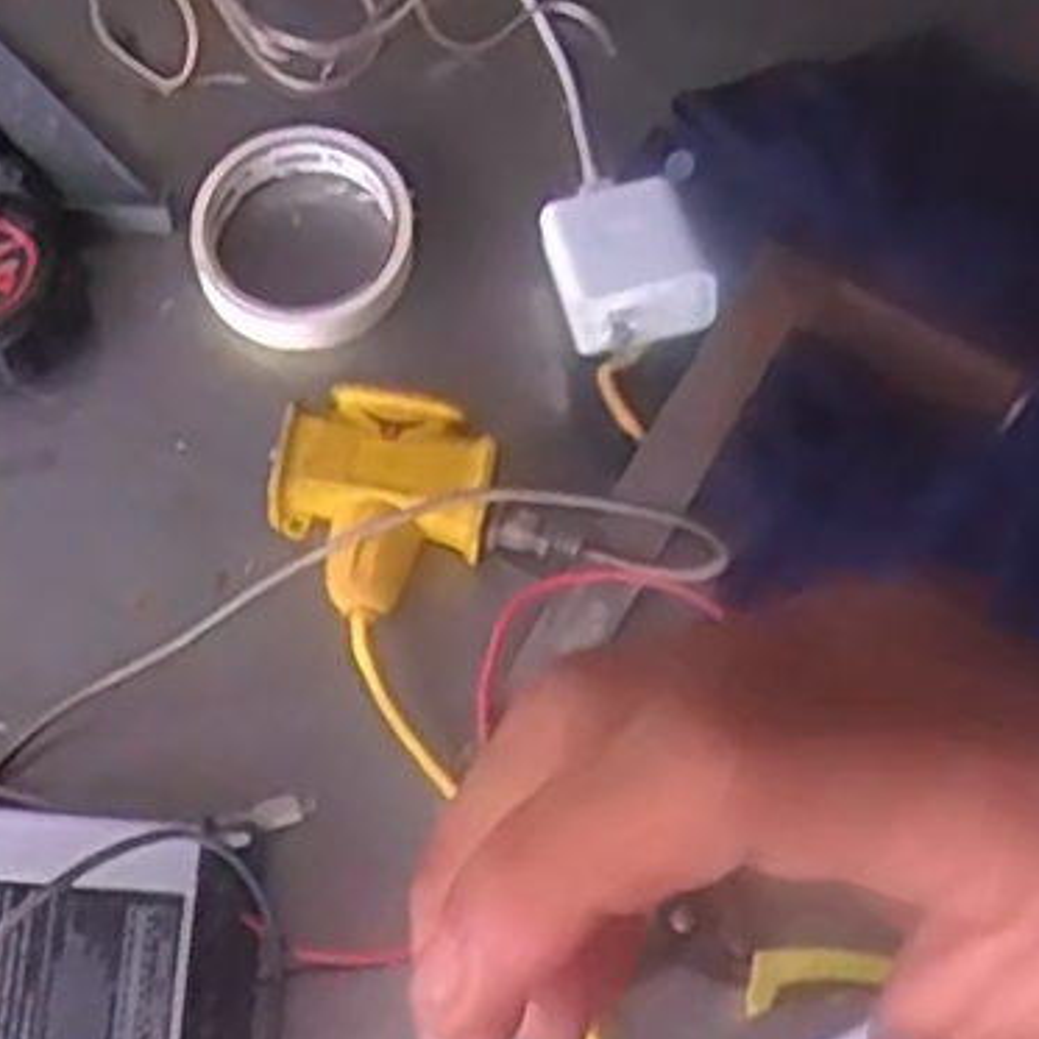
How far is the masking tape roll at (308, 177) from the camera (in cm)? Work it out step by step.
Endpoints: (302, 124), (302, 354)
Physical size ≈ 9.5 cm
Size in the image = 354 − 124 = 230 px
Focal length ≈ 1670 px
Depth = focal length × physical size / size in the image = 1670 × 9.5 / 230 = 69.0 cm
